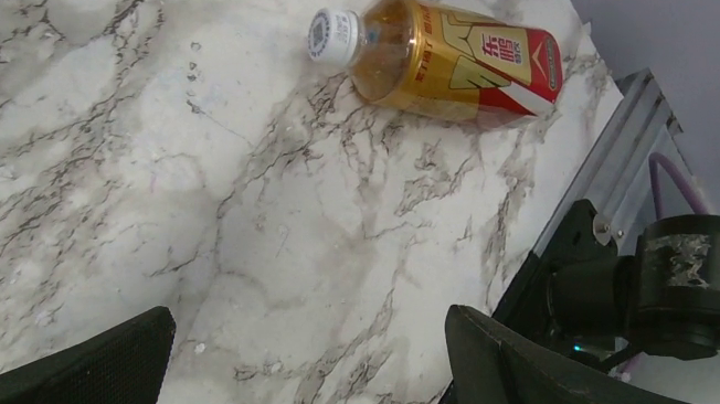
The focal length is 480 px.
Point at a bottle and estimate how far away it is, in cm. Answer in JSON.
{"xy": [442, 63], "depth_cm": 28.4}
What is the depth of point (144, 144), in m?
0.25
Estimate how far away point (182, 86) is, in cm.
26.3
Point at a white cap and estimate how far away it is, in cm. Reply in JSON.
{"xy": [331, 35], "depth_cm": 26.6}
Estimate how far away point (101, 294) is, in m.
0.23
